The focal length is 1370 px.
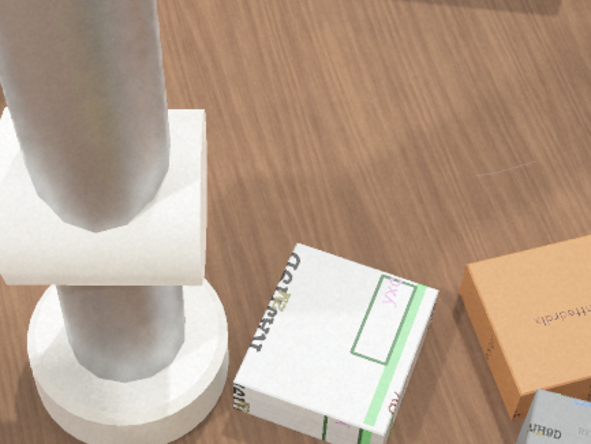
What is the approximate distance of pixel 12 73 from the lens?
41.2 centimetres

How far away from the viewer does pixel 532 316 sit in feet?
2.07

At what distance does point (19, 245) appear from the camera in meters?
0.49

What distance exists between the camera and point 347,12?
30.14 inches

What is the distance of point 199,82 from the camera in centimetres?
73.5

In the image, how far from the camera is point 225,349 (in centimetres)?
61.2

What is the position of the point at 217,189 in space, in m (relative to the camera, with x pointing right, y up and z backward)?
(-0.040, 0.017, -0.697)

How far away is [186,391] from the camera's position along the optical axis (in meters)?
0.60

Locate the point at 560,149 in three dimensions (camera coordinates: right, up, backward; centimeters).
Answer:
(14.0, 3.8, -71.8)

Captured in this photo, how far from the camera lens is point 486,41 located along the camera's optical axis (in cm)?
75.7
